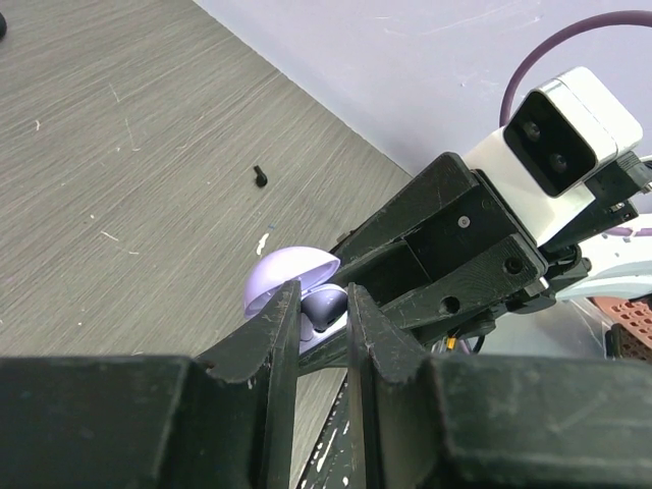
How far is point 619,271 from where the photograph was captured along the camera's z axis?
350 millimetres

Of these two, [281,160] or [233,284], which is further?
[281,160]

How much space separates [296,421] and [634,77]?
0.570 meters

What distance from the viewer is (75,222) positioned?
1.177 feet

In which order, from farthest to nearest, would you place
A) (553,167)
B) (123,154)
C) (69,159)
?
(123,154) > (69,159) > (553,167)

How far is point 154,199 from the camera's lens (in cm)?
40.7

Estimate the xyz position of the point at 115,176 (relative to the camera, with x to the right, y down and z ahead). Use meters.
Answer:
(-0.212, -0.070, 0.399)

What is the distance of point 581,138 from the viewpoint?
15.5 cm

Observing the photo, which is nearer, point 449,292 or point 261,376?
point 261,376

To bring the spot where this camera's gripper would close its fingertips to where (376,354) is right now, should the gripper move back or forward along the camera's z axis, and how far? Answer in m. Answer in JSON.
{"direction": "back", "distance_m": 0.068}

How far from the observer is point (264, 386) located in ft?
0.206

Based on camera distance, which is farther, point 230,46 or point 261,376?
point 230,46

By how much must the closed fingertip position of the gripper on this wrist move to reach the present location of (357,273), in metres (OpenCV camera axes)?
(0.017, -0.003, 0.049)

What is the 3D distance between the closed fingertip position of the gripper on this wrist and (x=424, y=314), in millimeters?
56

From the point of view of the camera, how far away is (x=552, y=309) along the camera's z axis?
641 millimetres

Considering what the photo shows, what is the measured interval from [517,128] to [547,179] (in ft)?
0.090

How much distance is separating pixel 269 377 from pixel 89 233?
35.7 centimetres

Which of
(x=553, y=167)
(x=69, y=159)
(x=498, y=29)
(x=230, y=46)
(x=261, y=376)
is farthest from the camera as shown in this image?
(x=230, y=46)

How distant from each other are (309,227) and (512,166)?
1.026 ft

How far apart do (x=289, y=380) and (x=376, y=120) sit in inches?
24.35

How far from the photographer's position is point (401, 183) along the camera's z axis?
617mm

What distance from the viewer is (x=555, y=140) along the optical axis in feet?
0.546

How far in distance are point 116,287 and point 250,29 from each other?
46.8cm

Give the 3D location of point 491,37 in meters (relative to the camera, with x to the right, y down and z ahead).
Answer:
(0.218, -0.276, 0.521)

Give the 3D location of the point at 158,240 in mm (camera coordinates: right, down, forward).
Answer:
(-163, -5, 388)

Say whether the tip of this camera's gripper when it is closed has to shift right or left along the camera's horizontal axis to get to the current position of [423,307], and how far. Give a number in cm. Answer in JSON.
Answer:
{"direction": "right", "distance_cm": 4.6}

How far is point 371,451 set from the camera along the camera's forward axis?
6.8 centimetres
